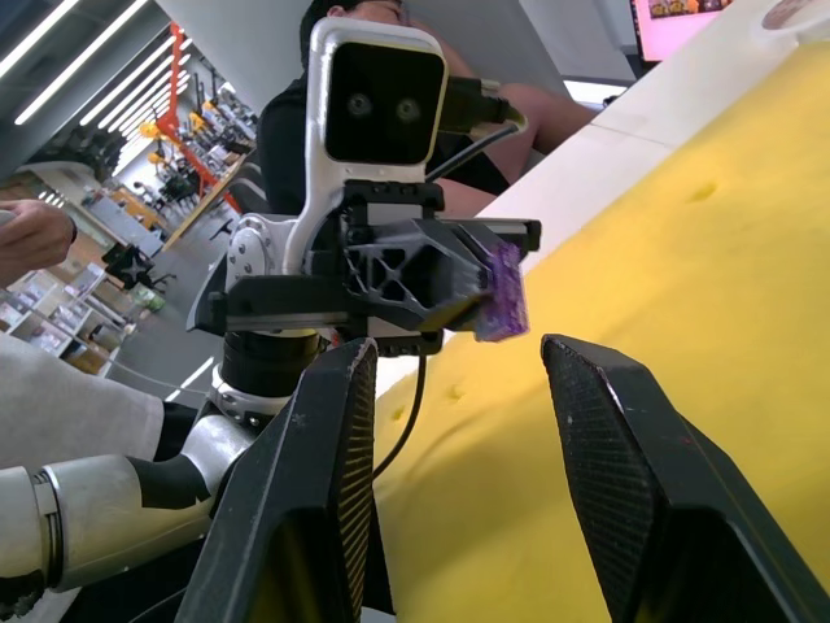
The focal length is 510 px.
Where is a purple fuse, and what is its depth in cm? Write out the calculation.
Location: (502, 317)
Edge pixels: (501, 243), (501, 340)
Apparent size = 340 - 243 = 97 px
Actual size ≈ 2.1 cm
Distance = focal length · actual size / apparent size = 510 · 2.1 / 97 = 11.0 cm
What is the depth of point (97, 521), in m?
0.273
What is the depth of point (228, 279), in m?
0.279
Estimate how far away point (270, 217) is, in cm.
27.9
